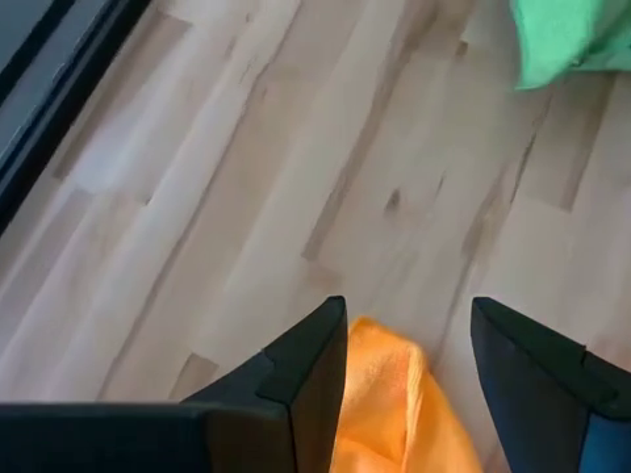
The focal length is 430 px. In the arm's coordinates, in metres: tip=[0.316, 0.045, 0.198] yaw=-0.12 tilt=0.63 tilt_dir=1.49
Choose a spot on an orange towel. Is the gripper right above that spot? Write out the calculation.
Orange towel: pixel (401, 434)
Going straight down, the gripper lands at: (395, 345)
Gap right in the picture ≈ 0.003 m
Gap up in the picture ≈ -0.057 m
Picture right, in the arm's axes = (cos(yaw), sin(yaw)) = (cos(-0.12), sin(-0.12)) = (0.993, -0.120)
Picture up, in the arm's axes = (-sin(yaw), cos(yaw)) = (0.120, 0.993)
Move = gap right · picture right + gap up · picture up = 0.003 · (0.993, -0.120) + (-0.057) · (0.120, 0.993) = (-0.004, -0.057) m
Target = tip + move = (0.316, 0.045) + (-0.004, -0.057) = (0.312, -0.012) m
Distance to move = √((-0.004)² + (-0.057)²) = 0.057 m
Lined up (within 0.02 m)? 0.057 ≥ 0.02, so no
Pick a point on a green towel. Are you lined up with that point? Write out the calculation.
Green towel: pixel (583, 34)
Going straight down, the gripper lands at: (395, 345)
Gap right in the picture ≈ 0.131 m
Gap up in the picture ≈ 0.203 m
Picture right, in the arm's axes = (cos(yaw), sin(yaw)) = (cos(-0.12), sin(-0.12)) = (0.993, -0.120)
Picture up, in the arm's axes = (-sin(yaw), cos(yaw)) = (0.120, 0.993)
Move = gap right · picture right + gap up · picture up = 0.131 · (0.993, -0.120) + 0.203 · (0.120, 0.993) = (0.154, 0.186) m
Target = tip + move = (0.316, 0.045) + (0.154, 0.186) = (0.470, 0.231) m
Distance to move = √(0.154² + 0.186²) = 0.241 m
Lined up (within 0.02 m)? 0.241 ≥ 0.02, so no
